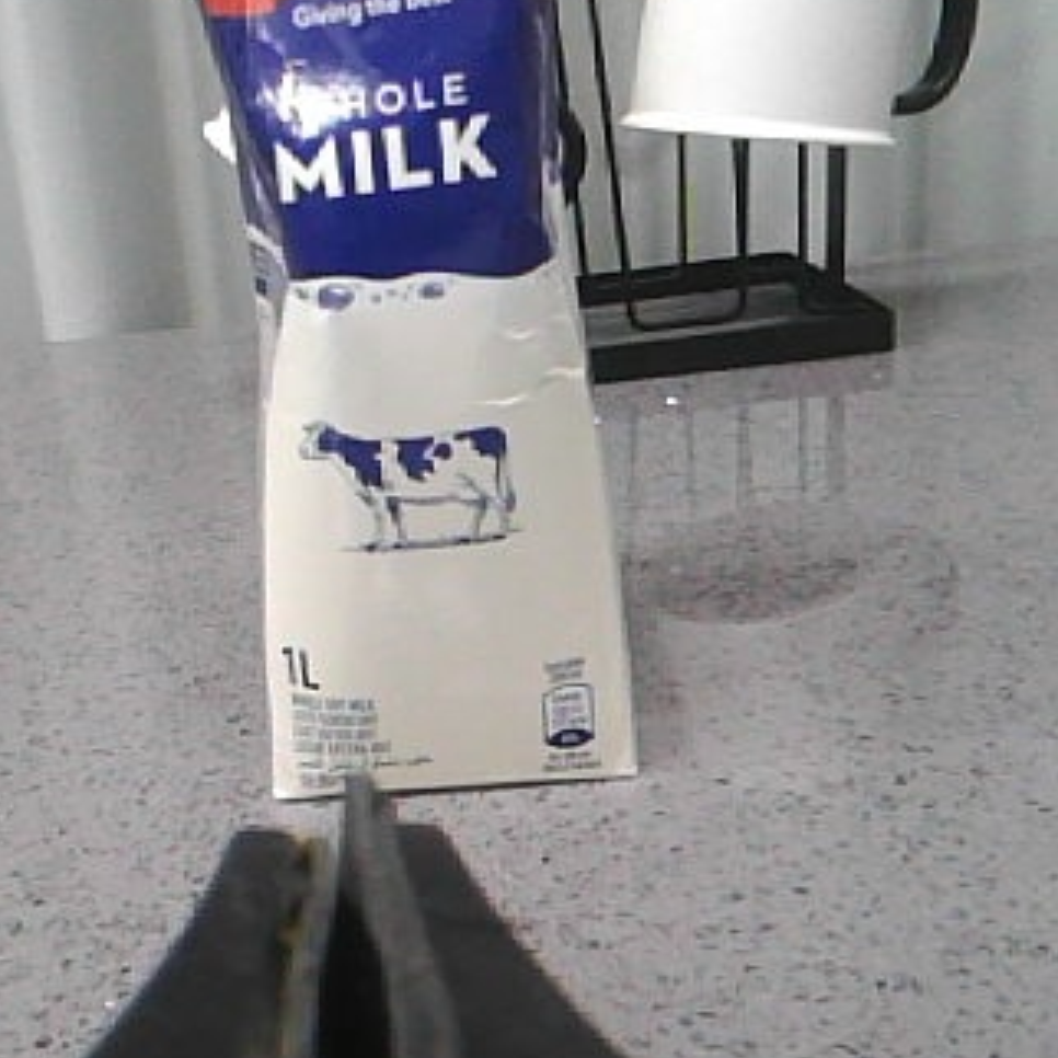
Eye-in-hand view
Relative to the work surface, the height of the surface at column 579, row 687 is 2.3 cm.
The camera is 16.4 cm above the work surface.
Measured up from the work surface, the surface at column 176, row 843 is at 0.0 cm.
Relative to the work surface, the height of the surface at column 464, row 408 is 8.5 cm.
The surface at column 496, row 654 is 3.3 cm above the work surface.
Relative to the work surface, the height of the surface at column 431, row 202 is 12.2 cm.
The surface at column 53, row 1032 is 0.0 cm above the work surface.
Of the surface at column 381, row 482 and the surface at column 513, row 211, the surface at column 381, row 482 is lower.
